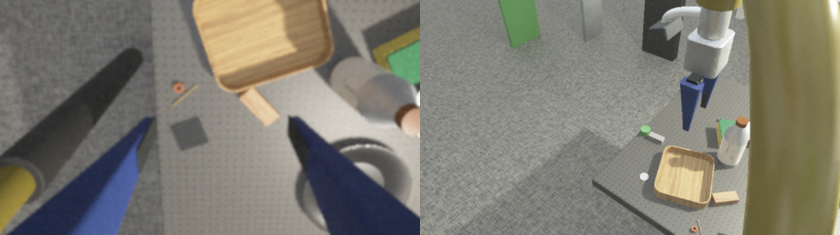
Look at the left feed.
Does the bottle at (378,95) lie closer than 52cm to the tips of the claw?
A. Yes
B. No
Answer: A. Yes
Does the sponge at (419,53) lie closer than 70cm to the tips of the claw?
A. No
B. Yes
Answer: B. Yes
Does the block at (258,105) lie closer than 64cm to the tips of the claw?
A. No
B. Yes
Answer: B. Yes
